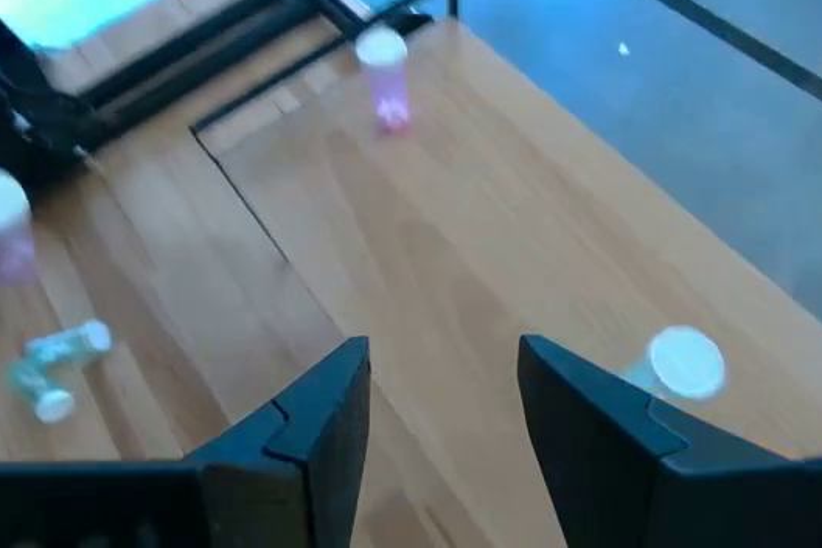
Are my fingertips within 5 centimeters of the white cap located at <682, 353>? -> nope
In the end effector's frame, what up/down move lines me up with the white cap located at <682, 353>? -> down 4.1 centimeters
